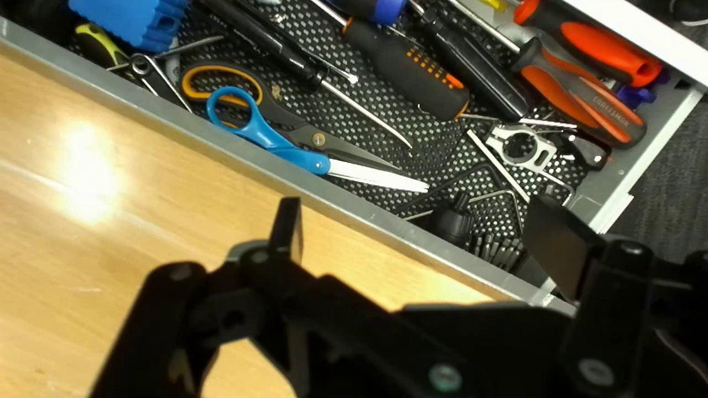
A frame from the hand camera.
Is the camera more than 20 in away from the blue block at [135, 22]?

No.

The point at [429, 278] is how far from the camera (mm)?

297

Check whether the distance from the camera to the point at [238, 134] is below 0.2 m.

No.

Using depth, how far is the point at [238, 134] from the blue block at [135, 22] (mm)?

105

